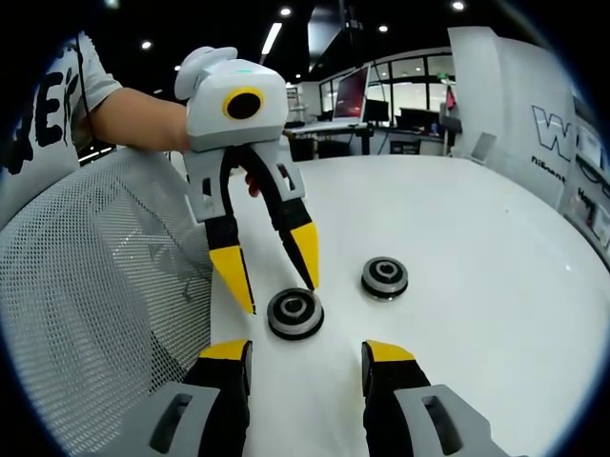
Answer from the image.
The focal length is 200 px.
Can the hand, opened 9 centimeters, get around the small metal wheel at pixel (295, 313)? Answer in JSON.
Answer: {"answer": true}
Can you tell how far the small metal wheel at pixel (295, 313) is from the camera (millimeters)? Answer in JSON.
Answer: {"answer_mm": 143}
